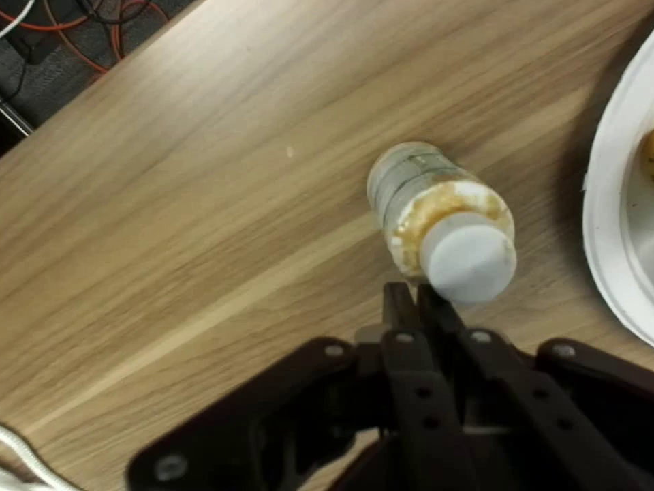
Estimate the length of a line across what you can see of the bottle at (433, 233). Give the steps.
Physical size ≈ 3.9 cm
Opposite edges: (404, 274), (475, 176)
Size in pixels = sqrt((475 - 404)^2 + (274 - 176)^2) = 121 px
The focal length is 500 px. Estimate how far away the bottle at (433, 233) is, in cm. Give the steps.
Depth = focal length * physical size / size in pixels = 500 * 3.9 / 121 = 16.1 cm
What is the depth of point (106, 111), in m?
0.232
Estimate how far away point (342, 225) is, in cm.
24.9
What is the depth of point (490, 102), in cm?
22.2
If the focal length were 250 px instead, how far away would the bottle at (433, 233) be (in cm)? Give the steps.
Depth = focal length * physical size / size in pixels = 250 * 3.9 / 121 = 8.1 cm
